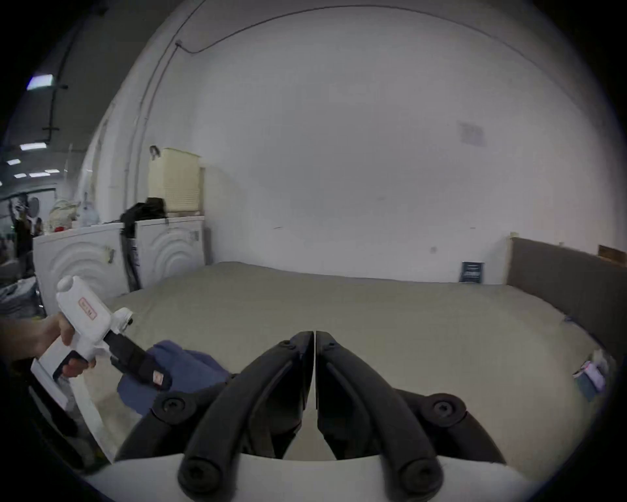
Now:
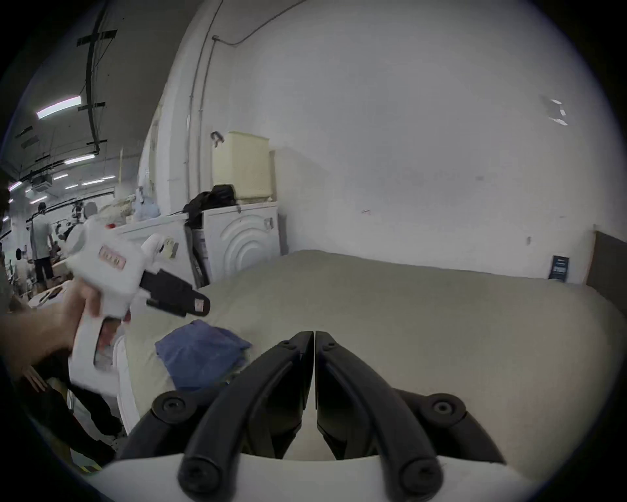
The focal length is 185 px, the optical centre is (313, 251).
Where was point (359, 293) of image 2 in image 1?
[265, 296]
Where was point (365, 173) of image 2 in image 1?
[282, 191]
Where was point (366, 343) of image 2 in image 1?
[260, 332]
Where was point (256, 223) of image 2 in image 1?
[182, 235]
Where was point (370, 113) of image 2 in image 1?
[293, 137]
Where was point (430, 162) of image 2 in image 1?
[340, 182]
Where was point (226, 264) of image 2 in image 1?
[156, 271]
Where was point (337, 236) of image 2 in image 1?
[256, 249]
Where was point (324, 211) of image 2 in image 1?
[244, 225]
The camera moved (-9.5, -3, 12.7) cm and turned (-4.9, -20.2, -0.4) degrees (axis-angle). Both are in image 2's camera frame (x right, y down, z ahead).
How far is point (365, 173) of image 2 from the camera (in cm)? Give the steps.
Same point in image 1: (282, 191)
Lens distortion: too large to triangulate
Estimated depth ≈ 96.7 cm
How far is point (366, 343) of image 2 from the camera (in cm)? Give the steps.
Same point in image 1: (260, 332)
Lens distortion: too large to triangulate
Estimated depth ≈ 38.5 cm
